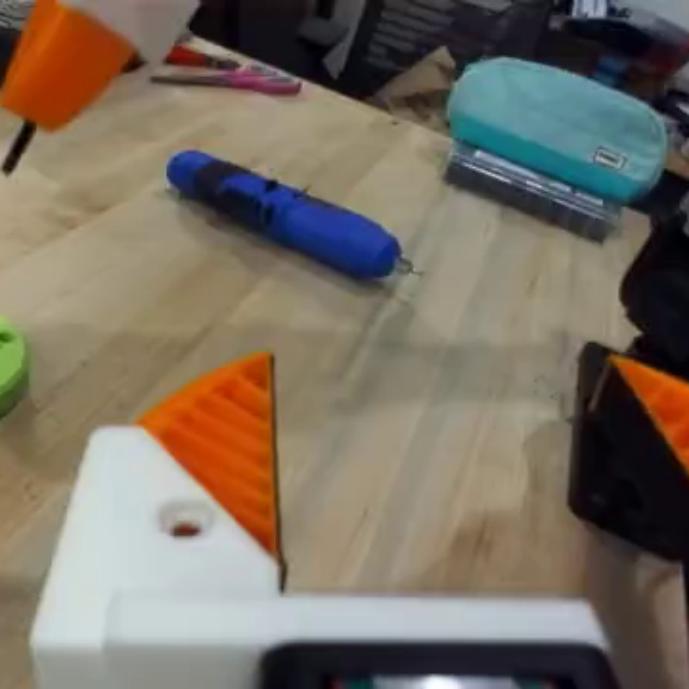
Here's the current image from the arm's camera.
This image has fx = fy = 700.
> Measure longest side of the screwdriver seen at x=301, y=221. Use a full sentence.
A ruler laid along the screwdriver seen at x=301, y=221 would read about 22.4 cm.
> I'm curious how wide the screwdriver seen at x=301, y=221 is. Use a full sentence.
The width of the screwdriver seen at x=301, y=221 is 4.5 cm.
